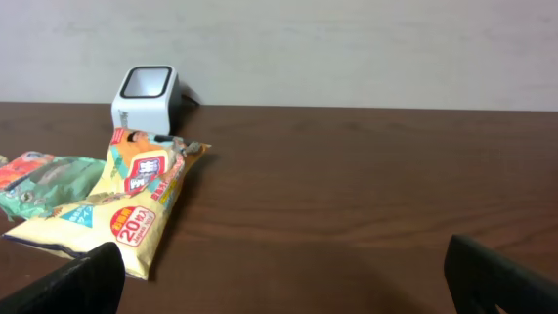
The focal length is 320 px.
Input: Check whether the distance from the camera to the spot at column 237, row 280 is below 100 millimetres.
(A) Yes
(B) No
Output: (B) No
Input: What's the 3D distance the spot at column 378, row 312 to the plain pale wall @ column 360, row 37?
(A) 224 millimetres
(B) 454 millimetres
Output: (B) 454 millimetres
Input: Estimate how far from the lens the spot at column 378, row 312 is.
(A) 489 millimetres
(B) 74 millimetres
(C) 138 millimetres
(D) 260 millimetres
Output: (D) 260 millimetres
